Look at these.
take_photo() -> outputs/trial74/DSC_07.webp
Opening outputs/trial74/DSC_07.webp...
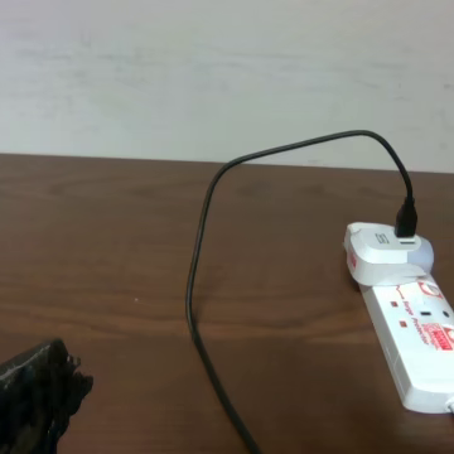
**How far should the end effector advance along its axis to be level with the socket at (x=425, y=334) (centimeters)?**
16.4 centimetres

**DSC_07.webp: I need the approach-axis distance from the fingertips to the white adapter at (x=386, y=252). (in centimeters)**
22.9 centimetres

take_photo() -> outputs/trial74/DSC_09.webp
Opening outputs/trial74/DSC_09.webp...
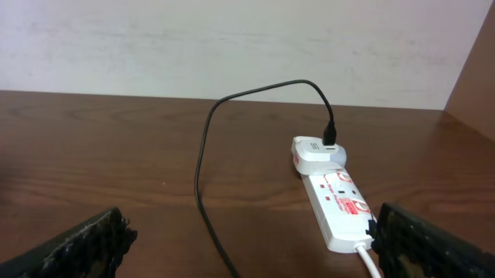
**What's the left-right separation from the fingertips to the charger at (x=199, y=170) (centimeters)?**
left 6.8 centimetres

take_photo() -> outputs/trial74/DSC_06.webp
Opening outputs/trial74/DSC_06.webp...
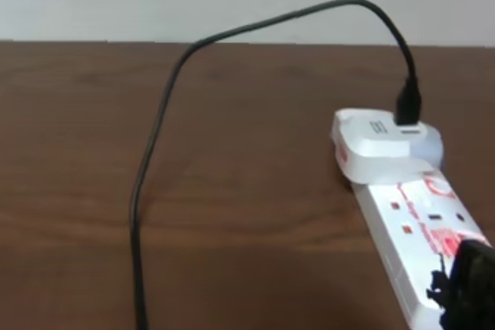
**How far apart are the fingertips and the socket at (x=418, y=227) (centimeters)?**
24.7 centimetres

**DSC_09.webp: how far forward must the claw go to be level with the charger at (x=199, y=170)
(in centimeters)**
23.5 centimetres

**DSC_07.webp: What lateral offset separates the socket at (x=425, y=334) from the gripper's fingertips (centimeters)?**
right 11.2 centimetres

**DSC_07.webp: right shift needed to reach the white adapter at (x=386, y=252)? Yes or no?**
yes

